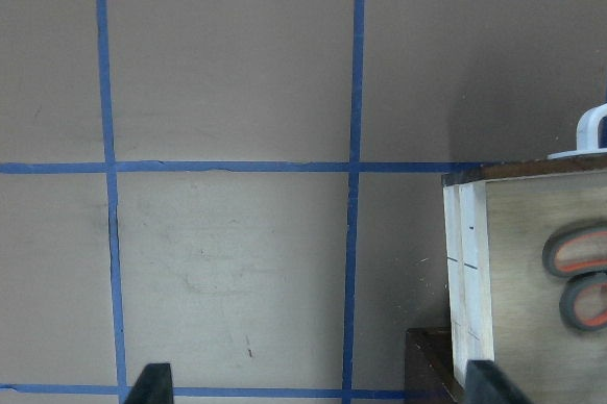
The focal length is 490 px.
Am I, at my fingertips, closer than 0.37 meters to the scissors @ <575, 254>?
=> Yes
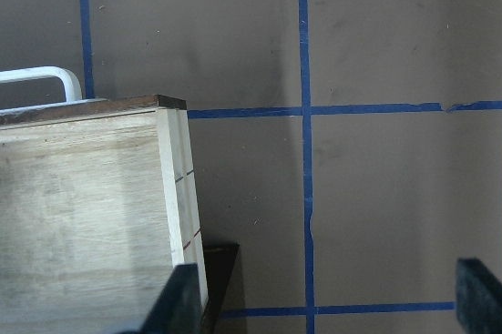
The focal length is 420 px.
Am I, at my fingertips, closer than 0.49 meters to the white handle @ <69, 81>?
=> Yes
